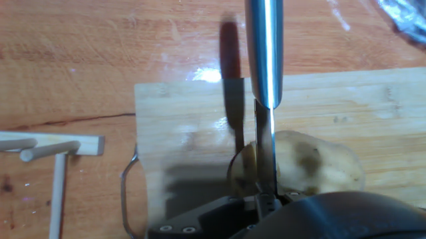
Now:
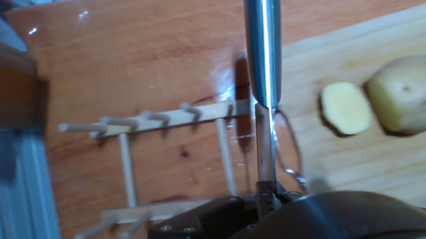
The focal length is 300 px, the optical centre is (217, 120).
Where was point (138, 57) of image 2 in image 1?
out of view
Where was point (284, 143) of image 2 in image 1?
[137, 198]
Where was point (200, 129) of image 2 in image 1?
[35, 161]
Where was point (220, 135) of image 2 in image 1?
[56, 174]
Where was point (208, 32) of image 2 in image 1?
[77, 41]
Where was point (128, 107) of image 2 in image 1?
out of view
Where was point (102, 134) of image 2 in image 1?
out of view
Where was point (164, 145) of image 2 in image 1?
out of view
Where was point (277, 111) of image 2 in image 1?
[136, 158]
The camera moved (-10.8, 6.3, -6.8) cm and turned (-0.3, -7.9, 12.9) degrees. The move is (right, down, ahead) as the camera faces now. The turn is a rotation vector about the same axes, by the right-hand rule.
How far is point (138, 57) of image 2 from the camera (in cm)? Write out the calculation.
Match in image 1: out of view, so can't triangulate
Depth: about 42.0 cm
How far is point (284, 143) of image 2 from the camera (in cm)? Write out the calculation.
Match in image 1: (137, 198)
Lens distortion: small
Without the rotation = (137, 198) rotated by (0.3, 7.9, -12.9) degrees = (198, 206)
Disparity in x = 198 - 284 = -86 px
Pixels from centre = 198 - 217 = -19 px
Depth = (focal length * move right - pixels from centre * move ahead) / disparity = (300 * (-10.8) - (-19) * (-6.8)) / (-86) = (-3240 - 129.2) / (-86) = -3369.2 / (-86) = 39.2 cm
